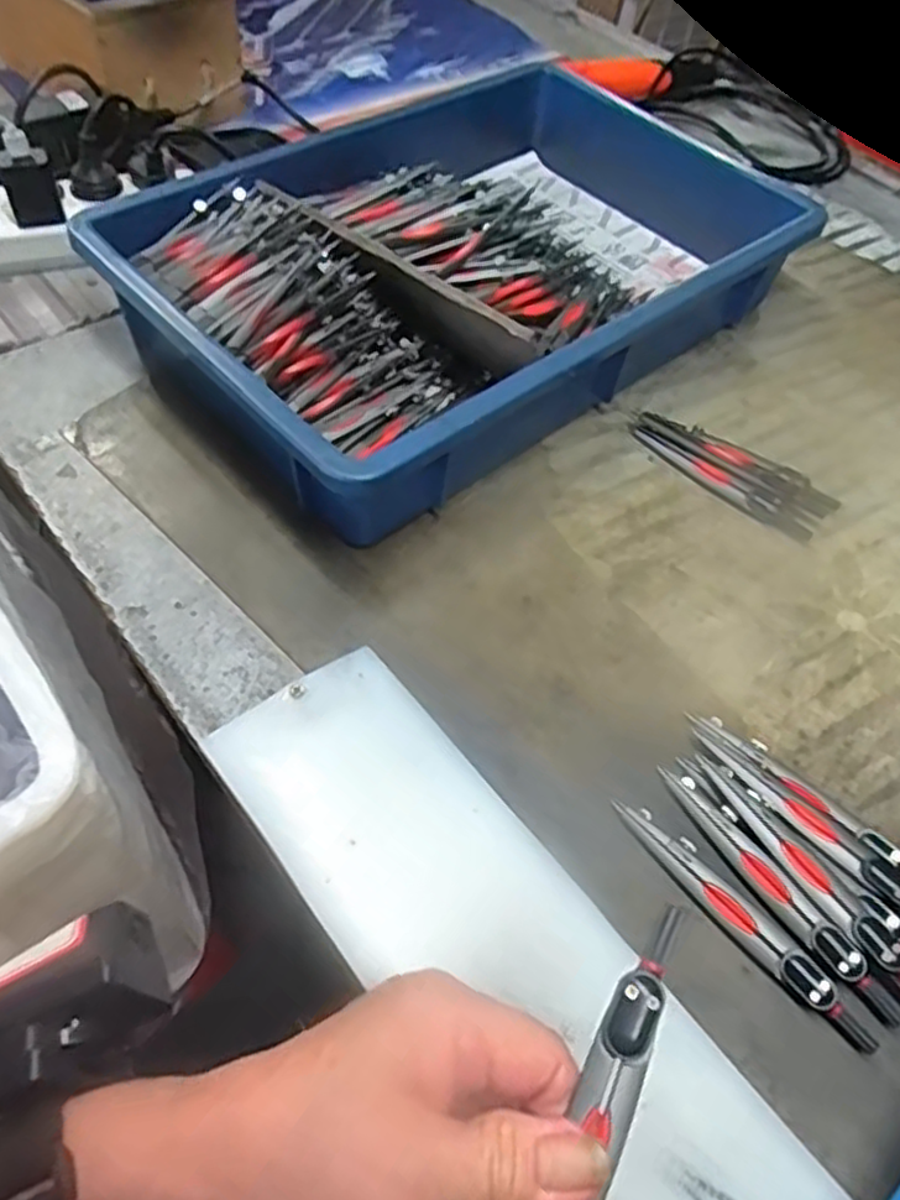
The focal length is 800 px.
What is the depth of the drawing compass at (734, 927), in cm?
33.9
